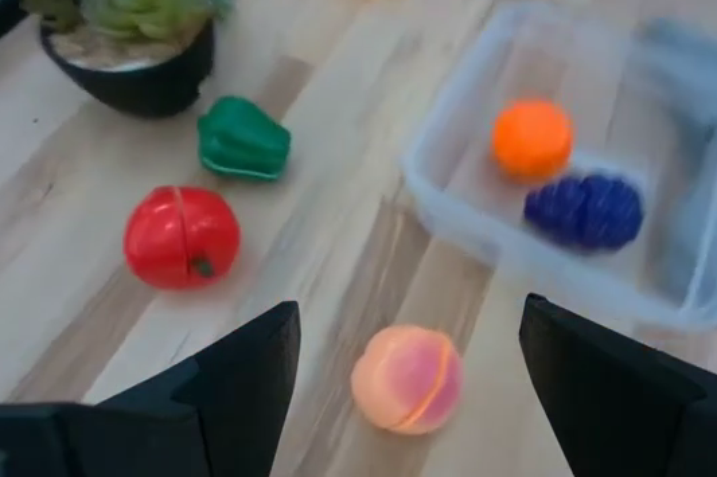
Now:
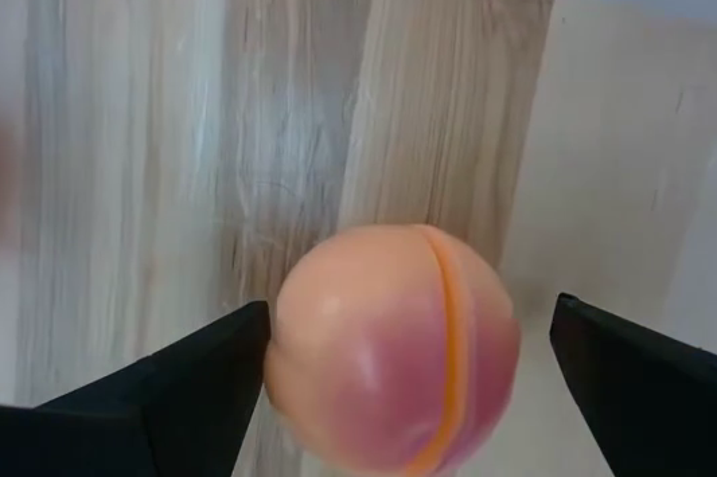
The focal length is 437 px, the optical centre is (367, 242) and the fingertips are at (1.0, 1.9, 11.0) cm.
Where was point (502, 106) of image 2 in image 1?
[467, 305]
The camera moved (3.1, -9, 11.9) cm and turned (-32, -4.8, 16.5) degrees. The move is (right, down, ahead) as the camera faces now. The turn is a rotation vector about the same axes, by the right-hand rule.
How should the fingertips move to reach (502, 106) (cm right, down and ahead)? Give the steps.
Same point in image 1: (467, 305)
Lens distortion: small
Corrected for the turn = (467, 305) rotated by (32, 4.8, -16.5) degrees = (496, 8)
Shift in y = 8 − 106 = -98 px
Pixels from centre = 8 − 242 = -234 px
Depth = (focal length × move down − pixels from centre × move ahead) ÷ shift = (437 × (-9) − (-234) × 11.9) ÷ (-98) = (-3933 − (-2784.6)) ÷ (-98) = -1148.4 ÷ (-98) = 11.7 cm
Right of the camera = (x − centre x) × depth ÷ focal length = (502 − 367) × 11.7 ÷ 437 = 3.6 cm
Down from the camera = (y − centre y) × depth ÷ focal length = (106 − 242) × 11.7 ÷ 437 = -3.6 cm
Offset = (right, down, depth) − fingertips = (3.6, -3.6, 11.7) − (1.0, 1.9, 11.0) = (2.6, -5.5, 0.7) cm
Would the fingertips close on that exact spot? no
